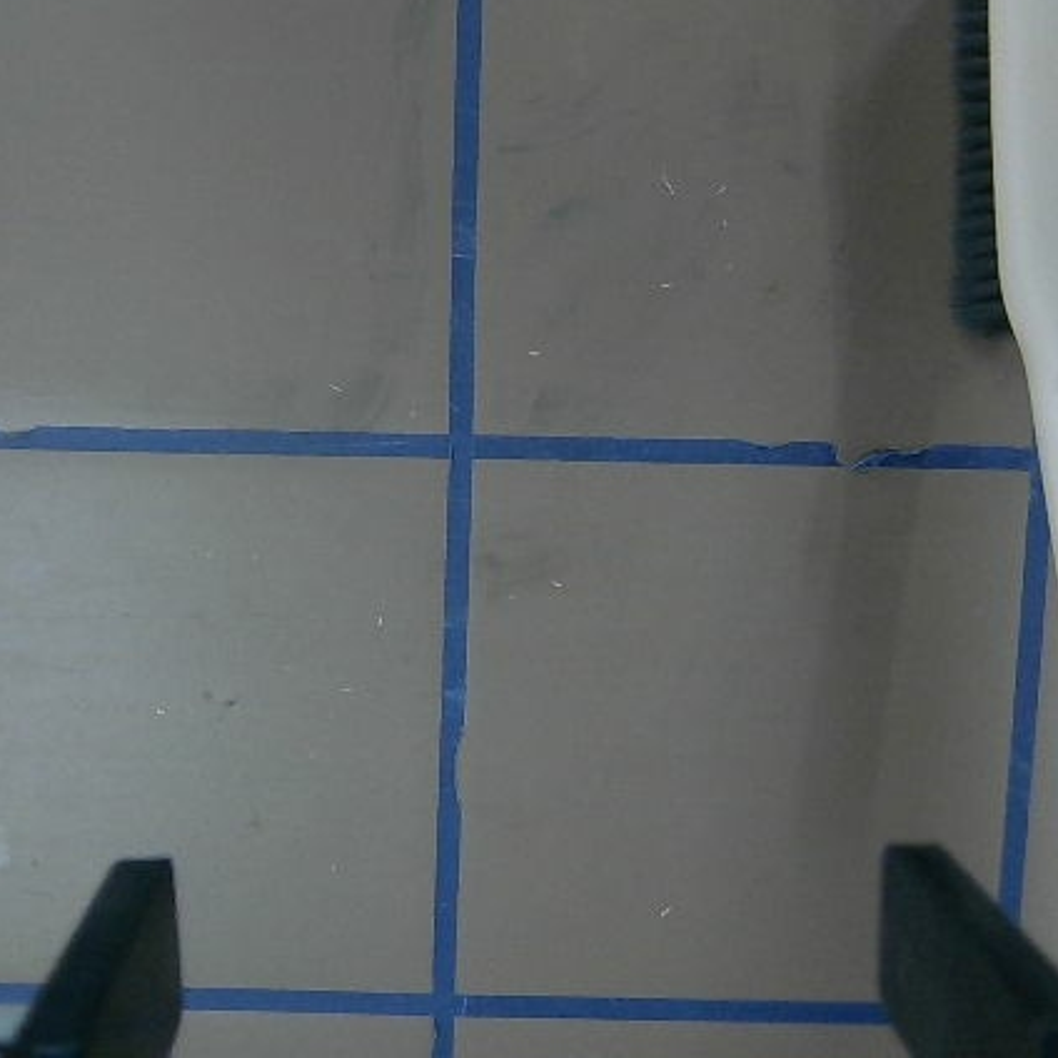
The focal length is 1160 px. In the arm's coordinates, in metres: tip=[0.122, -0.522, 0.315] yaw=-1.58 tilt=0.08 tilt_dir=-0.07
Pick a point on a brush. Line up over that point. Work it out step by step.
Brush: pixel (1056, 285)
Where the gripper would land: (467, 587)
Gap right in the image ≈ 0.210 m
Gap up in the image ≈ 0.112 m
Image right, in the arm's axes = (cos(yaw), sin(yaw)) = (cos(-1.58), sin(-1.58)) = (-0.009, -1.000)
Image up, in the arm's axes = (-sin(yaw), cos(yaw)) = (1.000, -0.009)
Move = gap right × image right + gap up × image up = 0.210 × (-0.009, -1.000) + 0.112 × (1.000, -0.009) = (0.110, -0.211) m
Goal = tip + move = (0.122, -0.522) + (0.110, -0.211) = (0.232, -0.733) m
Distance to move = √(0.110² + (-0.211)²) = 0.238 m
Lined up before moving (within 0.02 m)? 0.238 ≥ 0.02, so no
